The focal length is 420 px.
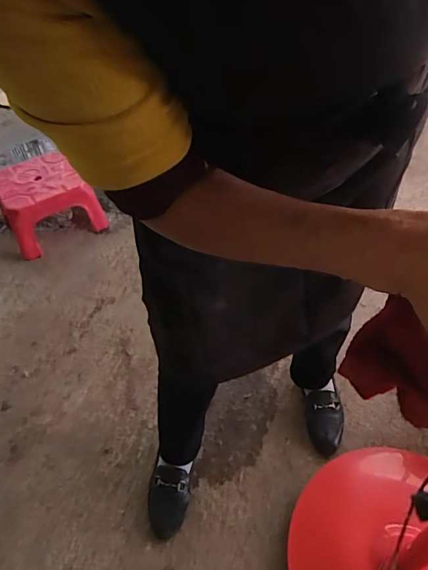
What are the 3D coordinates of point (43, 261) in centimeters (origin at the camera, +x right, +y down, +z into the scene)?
(-56.9, -8.0, 143.4)

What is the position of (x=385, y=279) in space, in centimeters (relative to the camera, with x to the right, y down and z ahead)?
(10.3, -0.3, 25.3)

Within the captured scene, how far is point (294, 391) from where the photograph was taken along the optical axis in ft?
3.468

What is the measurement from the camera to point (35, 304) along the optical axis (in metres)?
1.310

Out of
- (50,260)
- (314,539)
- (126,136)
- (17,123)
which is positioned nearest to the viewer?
(126,136)

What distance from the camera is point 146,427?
3.374 feet

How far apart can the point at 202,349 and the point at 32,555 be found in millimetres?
610

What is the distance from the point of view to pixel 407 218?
24.4 centimetres

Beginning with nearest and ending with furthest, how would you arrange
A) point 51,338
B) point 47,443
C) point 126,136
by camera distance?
point 126,136 → point 47,443 → point 51,338

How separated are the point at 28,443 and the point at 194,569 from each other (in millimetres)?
473

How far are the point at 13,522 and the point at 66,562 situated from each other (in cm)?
14.7

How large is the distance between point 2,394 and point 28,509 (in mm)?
310

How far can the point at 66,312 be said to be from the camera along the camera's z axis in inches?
50.44

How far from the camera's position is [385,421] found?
98.9 centimetres

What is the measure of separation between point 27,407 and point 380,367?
0.993 metres

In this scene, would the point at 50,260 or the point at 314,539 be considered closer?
the point at 314,539

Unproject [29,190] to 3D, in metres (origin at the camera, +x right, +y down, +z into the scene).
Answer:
(-0.586, -0.300, 1.364)

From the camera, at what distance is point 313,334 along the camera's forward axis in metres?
0.707

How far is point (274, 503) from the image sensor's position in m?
0.895

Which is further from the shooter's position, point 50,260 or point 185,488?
point 50,260

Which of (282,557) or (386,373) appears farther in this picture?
(282,557)

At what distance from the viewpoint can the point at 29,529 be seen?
0.896 metres

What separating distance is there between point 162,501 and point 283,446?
0.939ft
